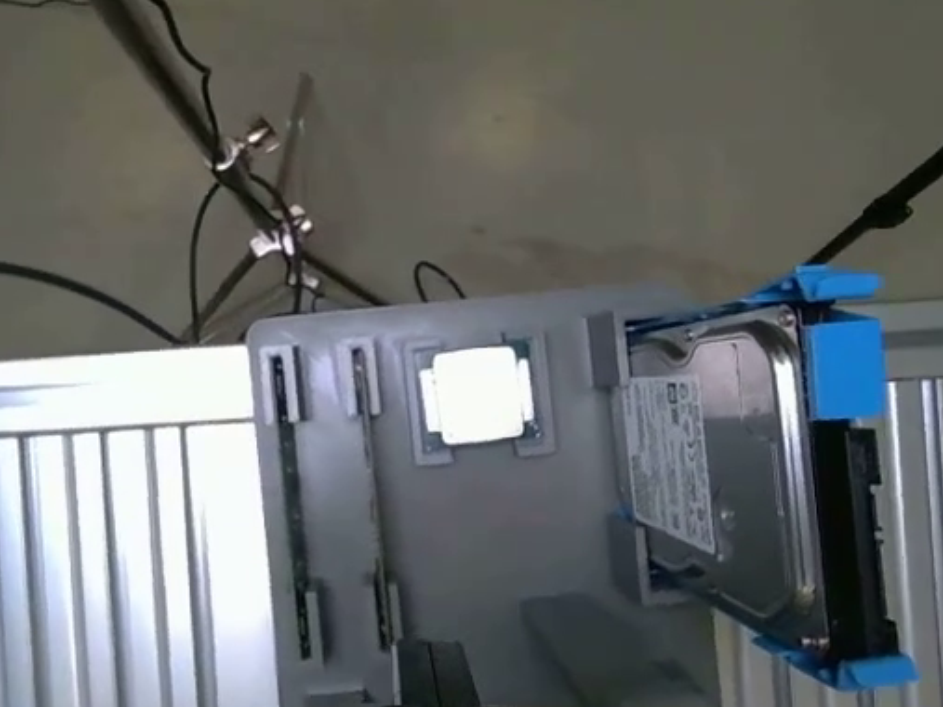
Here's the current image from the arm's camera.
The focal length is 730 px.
Find the true width of the silver processor.
Answer: about 4.2 centimetres
how far apart the gray tray near column 517, row 546 and the hard drive near column 713, row 490
Answer: about 11.7 centimetres
